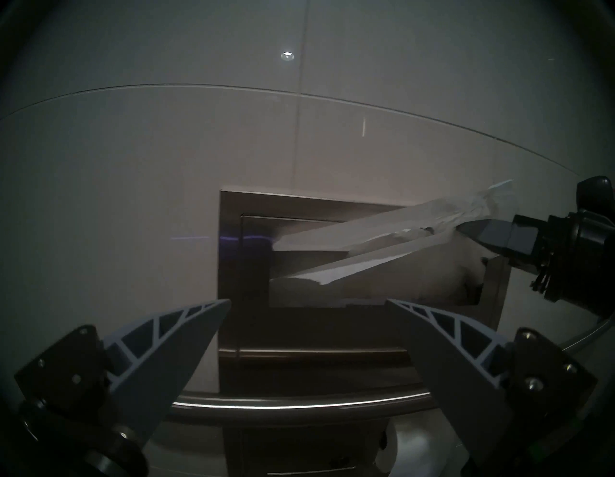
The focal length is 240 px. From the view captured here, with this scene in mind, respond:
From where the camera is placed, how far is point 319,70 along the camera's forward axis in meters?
0.258

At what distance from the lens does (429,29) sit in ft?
0.881

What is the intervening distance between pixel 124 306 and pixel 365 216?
1.058ft

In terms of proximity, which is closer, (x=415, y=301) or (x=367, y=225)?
(x=367, y=225)

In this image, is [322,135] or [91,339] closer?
[91,339]

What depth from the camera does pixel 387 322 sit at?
31.1 cm

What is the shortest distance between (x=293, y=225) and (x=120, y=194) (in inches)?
8.11

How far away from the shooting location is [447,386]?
0.221ft

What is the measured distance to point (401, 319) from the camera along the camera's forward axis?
98mm

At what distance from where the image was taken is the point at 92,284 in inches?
9.87

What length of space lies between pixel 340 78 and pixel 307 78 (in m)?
0.040

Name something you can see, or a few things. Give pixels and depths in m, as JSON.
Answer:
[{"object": "cover", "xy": [349, 229], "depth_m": 0.284}]

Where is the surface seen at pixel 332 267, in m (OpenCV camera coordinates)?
(0.033, 0.034, 0.289)

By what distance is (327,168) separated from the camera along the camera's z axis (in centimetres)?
27.5

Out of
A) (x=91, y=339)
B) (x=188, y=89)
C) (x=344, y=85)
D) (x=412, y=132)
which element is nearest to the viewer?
(x=91, y=339)

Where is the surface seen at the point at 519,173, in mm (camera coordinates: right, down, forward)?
(341, -106, 319)

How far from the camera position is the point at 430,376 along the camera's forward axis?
7.7 cm

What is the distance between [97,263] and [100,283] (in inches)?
0.98
